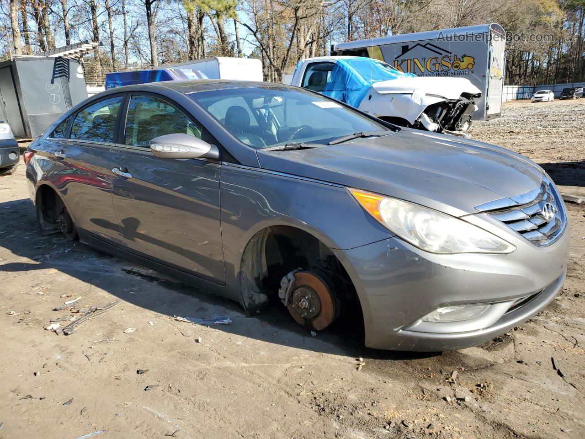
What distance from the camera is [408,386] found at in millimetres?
2438

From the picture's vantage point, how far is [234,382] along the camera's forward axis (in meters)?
2.56

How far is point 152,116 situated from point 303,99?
3.93 ft

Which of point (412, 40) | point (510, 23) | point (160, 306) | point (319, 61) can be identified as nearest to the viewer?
point (160, 306)

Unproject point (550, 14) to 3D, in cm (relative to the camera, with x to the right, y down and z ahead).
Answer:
(2989, -2370, 5512)

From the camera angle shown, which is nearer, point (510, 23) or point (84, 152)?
point (84, 152)

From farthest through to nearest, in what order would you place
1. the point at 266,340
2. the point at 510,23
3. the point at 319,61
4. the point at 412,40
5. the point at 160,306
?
the point at 510,23 > the point at 412,40 > the point at 319,61 > the point at 160,306 > the point at 266,340

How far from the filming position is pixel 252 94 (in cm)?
363

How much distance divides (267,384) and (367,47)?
15.9 metres

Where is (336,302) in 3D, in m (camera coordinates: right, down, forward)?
(0.25, 0.48, 2.77)

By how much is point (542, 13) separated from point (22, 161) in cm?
5719

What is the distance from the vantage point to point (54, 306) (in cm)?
364

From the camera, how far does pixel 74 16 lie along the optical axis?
32500 millimetres

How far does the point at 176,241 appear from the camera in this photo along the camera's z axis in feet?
11.1

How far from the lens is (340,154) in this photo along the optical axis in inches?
115

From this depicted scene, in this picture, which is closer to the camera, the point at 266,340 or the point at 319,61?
the point at 266,340

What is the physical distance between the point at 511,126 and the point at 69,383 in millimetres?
16850

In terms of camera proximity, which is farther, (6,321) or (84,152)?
(84,152)

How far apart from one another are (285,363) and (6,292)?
103 inches

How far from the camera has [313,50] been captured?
111 feet

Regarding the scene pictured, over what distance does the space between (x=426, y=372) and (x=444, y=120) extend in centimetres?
731

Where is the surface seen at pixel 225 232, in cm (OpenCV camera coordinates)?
(-43, 9, 302)

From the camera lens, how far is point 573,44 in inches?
2473
